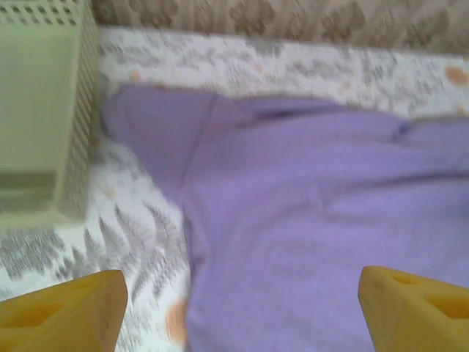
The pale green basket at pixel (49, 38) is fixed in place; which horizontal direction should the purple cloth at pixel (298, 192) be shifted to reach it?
left
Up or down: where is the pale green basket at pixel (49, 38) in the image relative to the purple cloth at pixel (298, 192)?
up
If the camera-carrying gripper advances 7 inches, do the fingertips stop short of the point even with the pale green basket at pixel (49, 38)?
Yes.
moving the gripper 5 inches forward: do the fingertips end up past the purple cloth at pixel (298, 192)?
No.
